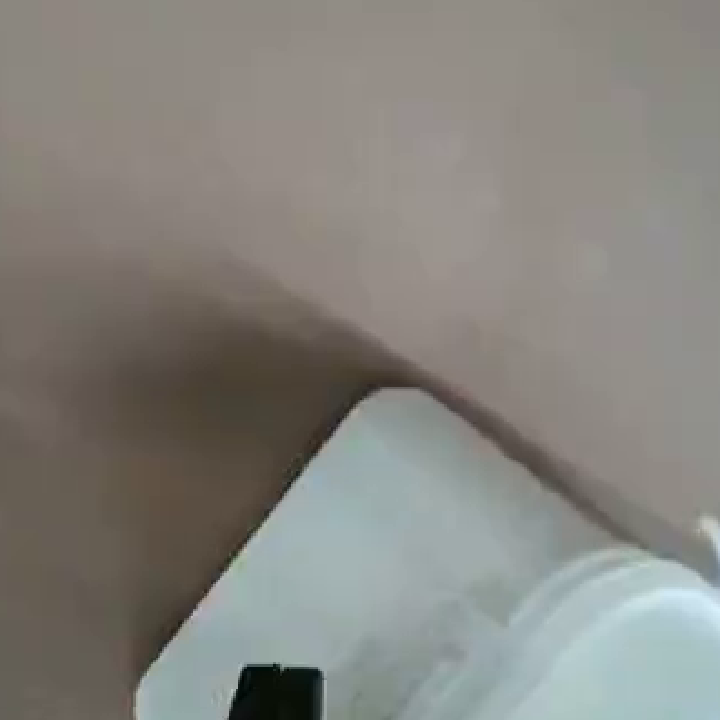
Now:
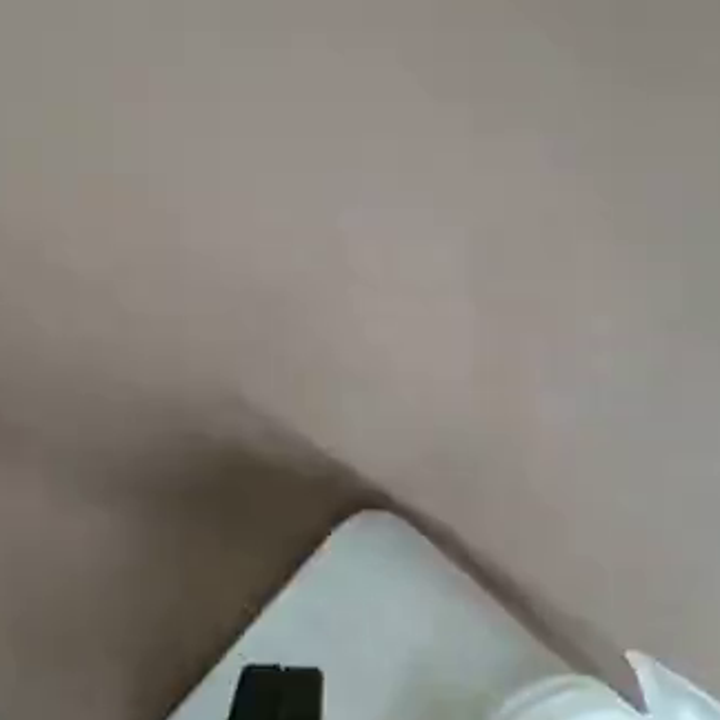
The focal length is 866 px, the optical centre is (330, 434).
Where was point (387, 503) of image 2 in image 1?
[410, 376]
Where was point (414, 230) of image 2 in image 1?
[425, 48]
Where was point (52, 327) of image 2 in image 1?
[3, 182]
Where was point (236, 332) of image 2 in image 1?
[221, 181]
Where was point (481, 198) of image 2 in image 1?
[503, 6]
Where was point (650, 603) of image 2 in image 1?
[715, 488]
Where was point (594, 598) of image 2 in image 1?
[652, 484]
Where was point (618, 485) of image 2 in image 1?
[677, 354]
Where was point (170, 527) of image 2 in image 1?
[164, 415]
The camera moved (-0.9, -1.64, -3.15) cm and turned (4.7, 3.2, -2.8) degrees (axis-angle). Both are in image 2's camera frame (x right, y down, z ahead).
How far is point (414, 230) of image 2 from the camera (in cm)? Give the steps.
In image 1: (425, 48)
Lens distortion: small
Without the rotation = (425, 48) rotated by (-4.7, -3.2, 2.8) degrees = (390, 136)
Parallax in y = 136 - 230 = -94 px
Pixels from centre = 136 - 434 = -298 px
Depth = (focal length * move down - pixels from centre * move ahead) / parallax = (866 * (-1.64) - (-298) * (-3.15)) / (-94) = (-1420.24 - 938.7) / (-94) = -2358.94 / (-94) = 25.1 cm
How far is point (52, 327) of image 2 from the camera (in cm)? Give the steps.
In image 1: (3, 182)
Lens distortion: small
Without the rotation = (3, 182) rotated by (-4.7, -3.2, 2.8) degrees = (-35, 236)
Parallax in y = 236 - 327 = -91 px
Pixels from centre = 236 - 434 = -198 px
Depth = (focal length * move down - pixels from centre * move ahead) / parallax = (866 * (-1.64) - (-198) * (-3.15)) / (-91) = (-1420.24 - 623.7) / (-91) = -2043.94 / (-91) = 22.5 cm
